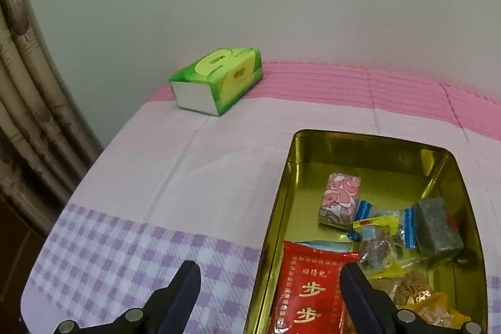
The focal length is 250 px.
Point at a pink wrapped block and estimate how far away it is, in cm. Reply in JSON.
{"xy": [340, 194], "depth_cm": 22.1}
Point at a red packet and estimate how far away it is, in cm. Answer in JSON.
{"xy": [305, 318], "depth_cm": 15.7}
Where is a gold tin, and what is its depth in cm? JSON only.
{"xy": [301, 175], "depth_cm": 26.9}
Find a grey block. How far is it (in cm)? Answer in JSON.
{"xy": [437, 226], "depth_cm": 18.6}
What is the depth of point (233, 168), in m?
0.29
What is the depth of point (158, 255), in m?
0.23
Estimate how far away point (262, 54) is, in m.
0.46
